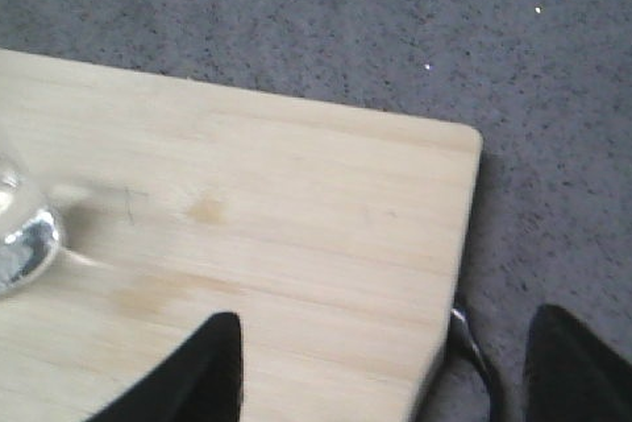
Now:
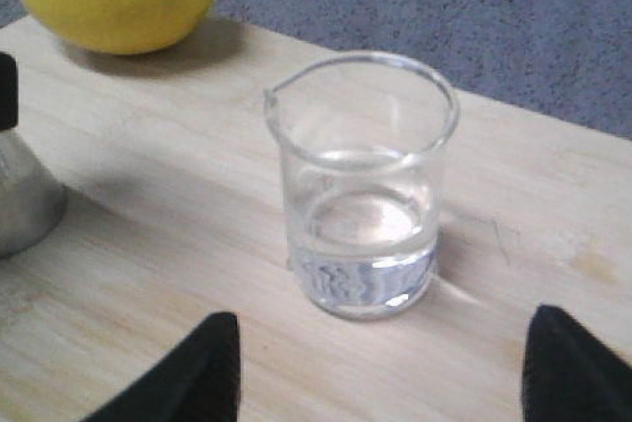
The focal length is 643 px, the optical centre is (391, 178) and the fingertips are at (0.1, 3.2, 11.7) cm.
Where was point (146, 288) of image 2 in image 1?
out of view
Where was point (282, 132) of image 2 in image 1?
out of view
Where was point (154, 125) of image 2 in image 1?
out of view
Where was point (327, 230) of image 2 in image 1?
out of view
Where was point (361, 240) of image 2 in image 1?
out of view
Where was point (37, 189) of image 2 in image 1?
out of view
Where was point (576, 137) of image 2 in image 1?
[217, 98]
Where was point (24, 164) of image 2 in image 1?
out of view
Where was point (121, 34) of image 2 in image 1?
out of view
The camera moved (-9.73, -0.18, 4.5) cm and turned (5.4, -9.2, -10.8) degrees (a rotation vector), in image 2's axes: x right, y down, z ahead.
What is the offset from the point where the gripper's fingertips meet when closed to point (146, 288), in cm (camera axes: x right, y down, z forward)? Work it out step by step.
Match in image 1: out of view, so can't triangulate
Depth ~ 19.4 cm
Right of the camera = (x - centre x) * depth / focal length = (146 - 391) * 19.4 / 643 = -7.4 cm
Down from the camera = (y - centre y) * depth / focal length = (288 - 178) * 19.4 / 643 = 3.3 cm
Offset = (right, down, depth) - fingertips = (-7.4, 3.3, 19.4) - (0.1, 3.2, 11.7) = (-7.5, 0.1, 7.7) cm
Between the fingers? no
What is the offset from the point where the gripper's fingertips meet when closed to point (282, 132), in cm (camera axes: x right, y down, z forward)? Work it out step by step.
Match in image 1: out of view, so can't triangulate
Depth ~ 15.7 cm
Right of the camera = (x - centre x) * depth / focal length = (282 - 391) * 15.7 / 643 = -2.7 cm
Down from the camera = (y - centre y) * depth / focal length = (132 - 178) * 15.7 / 643 = -1.1 cm
Offset = (right, down, depth) - fingertips = (-2.7, -1.1, 15.7) - (0.1, 3.2, 11.7) = (-2.8, -4.3, 4.0) cm
Between the fingers? no
